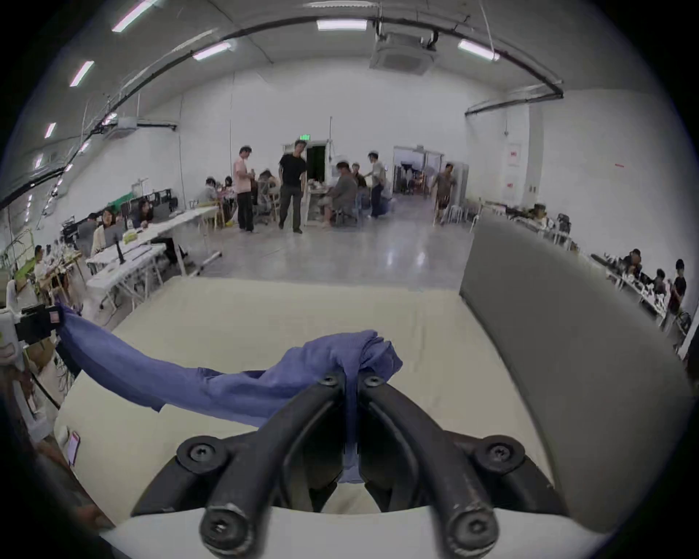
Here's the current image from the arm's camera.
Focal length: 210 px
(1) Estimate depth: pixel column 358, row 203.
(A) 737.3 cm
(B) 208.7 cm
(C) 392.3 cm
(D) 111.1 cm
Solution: C
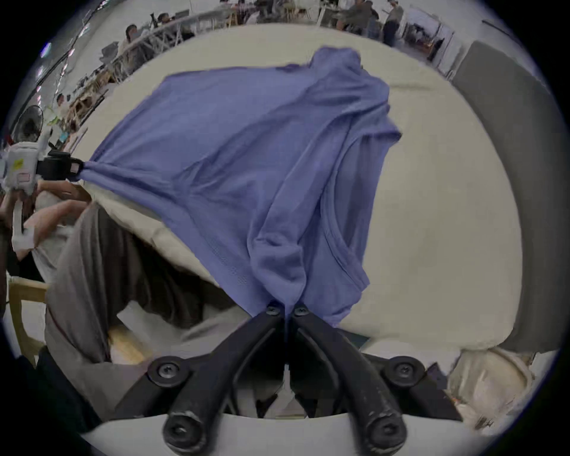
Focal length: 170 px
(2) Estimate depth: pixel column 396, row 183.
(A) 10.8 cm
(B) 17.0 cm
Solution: B
